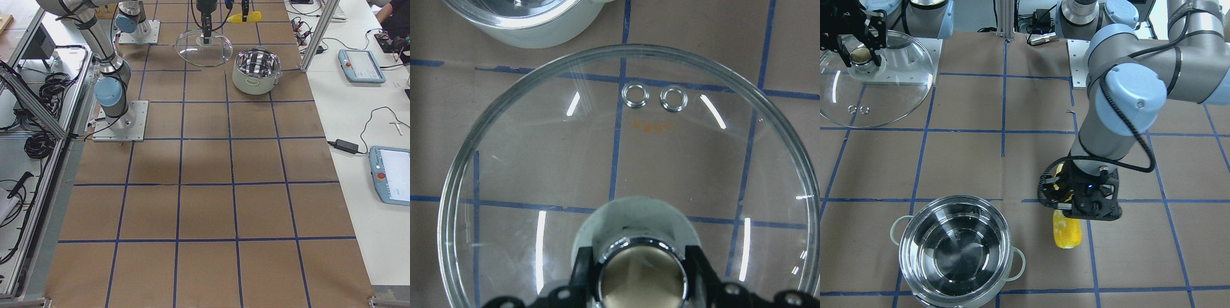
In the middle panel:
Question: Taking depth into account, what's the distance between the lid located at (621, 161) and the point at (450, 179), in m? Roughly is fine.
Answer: 0.35

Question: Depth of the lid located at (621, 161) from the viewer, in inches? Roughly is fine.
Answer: 21

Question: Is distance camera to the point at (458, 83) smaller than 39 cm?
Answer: No.

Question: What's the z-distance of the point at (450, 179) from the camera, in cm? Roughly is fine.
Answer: 19

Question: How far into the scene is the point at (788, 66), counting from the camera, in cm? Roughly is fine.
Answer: 51

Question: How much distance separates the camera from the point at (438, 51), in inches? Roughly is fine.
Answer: 20

